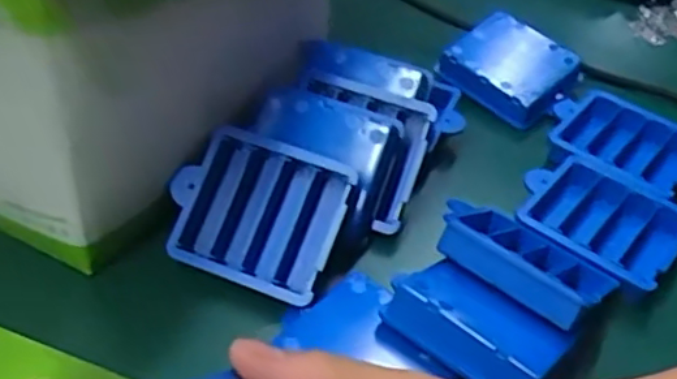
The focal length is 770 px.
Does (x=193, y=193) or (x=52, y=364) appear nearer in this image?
(x=52, y=364)

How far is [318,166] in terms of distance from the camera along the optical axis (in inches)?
13.45

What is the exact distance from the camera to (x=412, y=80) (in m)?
0.380

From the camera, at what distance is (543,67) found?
1.486 ft

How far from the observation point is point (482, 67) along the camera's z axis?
1.464ft

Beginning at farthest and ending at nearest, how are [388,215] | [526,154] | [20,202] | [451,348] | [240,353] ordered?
[526,154]
[388,215]
[20,202]
[451,348]
[240,353]

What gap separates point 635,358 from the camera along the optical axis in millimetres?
351

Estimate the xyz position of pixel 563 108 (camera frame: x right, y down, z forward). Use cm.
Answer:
(12.7, -4.6, 43.3)

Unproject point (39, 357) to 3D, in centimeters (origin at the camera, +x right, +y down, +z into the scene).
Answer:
(-12.0, 6.8, 31.0)

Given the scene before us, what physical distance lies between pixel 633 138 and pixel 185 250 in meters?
0.253

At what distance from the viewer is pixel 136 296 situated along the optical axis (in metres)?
0.341

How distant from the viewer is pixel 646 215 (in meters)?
0.376

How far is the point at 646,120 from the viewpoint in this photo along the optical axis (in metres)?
0.434

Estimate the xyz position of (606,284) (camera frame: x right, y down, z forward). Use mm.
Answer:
(119, 42, 340)

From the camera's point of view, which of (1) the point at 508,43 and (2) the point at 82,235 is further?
(1) the point at 508,43

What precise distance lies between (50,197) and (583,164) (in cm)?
26.0

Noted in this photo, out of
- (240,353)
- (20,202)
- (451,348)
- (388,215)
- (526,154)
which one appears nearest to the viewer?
(240,353)

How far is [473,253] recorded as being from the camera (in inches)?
12.64

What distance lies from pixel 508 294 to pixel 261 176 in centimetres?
12.2

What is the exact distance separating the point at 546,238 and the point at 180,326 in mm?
172

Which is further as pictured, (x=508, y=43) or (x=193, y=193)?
(x=508, y=43)

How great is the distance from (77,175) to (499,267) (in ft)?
0.571

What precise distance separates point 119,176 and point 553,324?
0.188 metres
